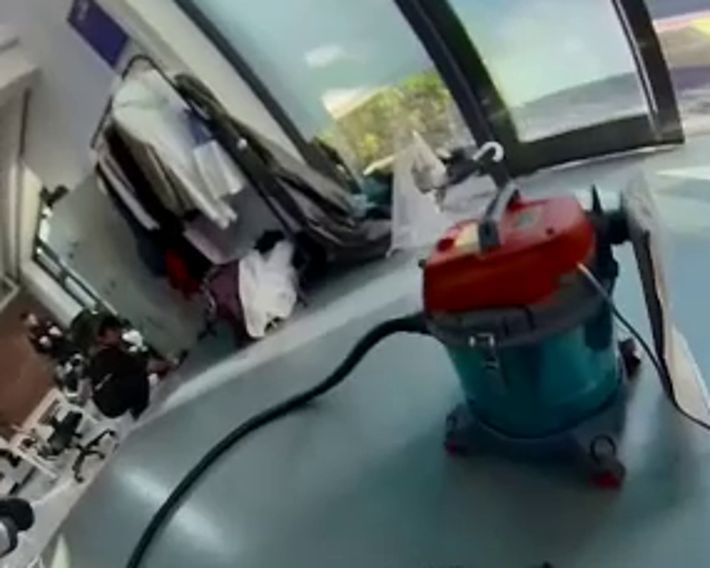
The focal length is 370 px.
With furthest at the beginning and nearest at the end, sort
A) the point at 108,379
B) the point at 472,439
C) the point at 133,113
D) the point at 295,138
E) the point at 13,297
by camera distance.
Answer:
1. the point at 13,297
2. the point at 108,379
3. the point at 295,138
4. the point at 133,113
5. the point at 472,439

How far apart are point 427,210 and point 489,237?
3.181ft

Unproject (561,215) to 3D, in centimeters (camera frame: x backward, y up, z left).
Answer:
(-53.6, 10.8, -28.7)

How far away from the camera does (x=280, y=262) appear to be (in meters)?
2.063

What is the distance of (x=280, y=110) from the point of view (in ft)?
7.307

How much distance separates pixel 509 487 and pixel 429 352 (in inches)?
20.76

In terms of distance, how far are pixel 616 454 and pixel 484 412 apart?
0.257m

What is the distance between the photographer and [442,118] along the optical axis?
2023mm

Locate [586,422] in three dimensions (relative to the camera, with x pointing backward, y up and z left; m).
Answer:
(-0.576, -0.203, -0.401)

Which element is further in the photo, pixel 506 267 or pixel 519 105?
pixel 519 105

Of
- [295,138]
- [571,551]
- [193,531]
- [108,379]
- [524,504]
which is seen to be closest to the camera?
[571,551]

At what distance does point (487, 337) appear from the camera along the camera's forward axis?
0.544 metres

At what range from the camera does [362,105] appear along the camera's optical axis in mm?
2113

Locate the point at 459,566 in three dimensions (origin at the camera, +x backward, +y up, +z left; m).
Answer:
(-0.536, -0.476, -0.209)

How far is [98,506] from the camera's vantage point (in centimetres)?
147.3

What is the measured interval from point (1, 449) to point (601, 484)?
7320 millimetres

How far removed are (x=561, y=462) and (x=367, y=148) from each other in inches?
81.02

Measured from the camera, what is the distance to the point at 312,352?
153.5 centimetres

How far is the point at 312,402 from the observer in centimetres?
122.7

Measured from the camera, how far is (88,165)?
260.0cm

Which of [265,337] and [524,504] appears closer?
[524,504]

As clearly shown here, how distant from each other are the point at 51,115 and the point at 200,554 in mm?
3255

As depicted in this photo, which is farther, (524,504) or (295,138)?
(295,138)
